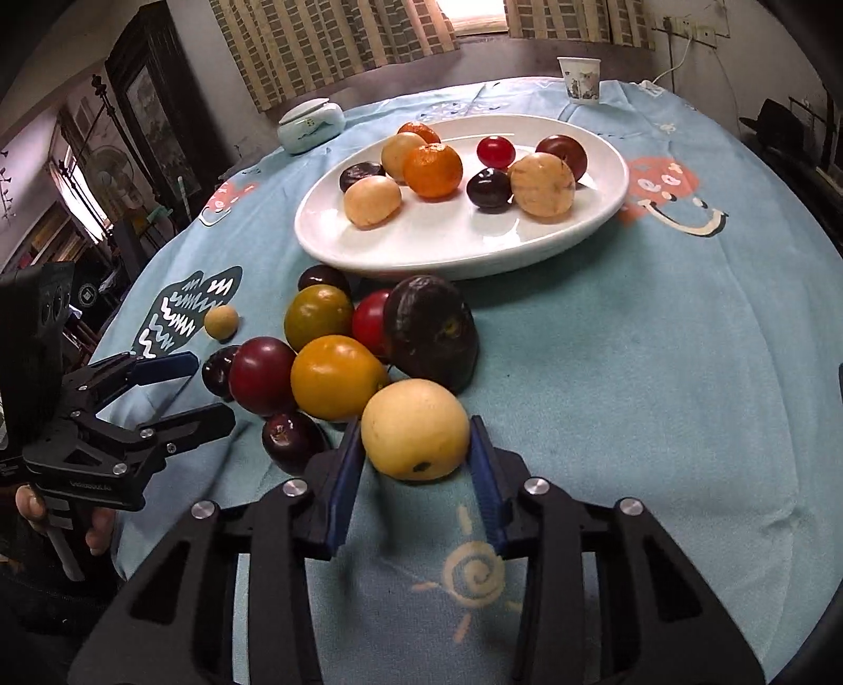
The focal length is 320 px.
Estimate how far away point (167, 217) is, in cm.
145.6
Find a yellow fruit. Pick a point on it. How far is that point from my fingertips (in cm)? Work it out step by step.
Where the fingertips would meet: pixel (420, 433), depth ≈ 12.9 cm
Yellow fruit: pixel (414, 429), depth ≈ 10.0 cm
Forward = object depth - fingertip depth = 10.0 - 12.9 = -2.9 cm
Right of the fingertips ≈ -0.2 cm
Down from the fingertips ≈ -1.0 cm
Straight-line distance = sqrt(forward^2 + right^2 + down^2) = sqrt((-2.9)^2 + (-0.2)^2 + (-1.0)^2) = 3.1 cm
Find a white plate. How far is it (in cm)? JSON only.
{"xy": [449, 238], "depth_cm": 19.9}
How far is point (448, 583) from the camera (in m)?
0.091
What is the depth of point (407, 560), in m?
0.099
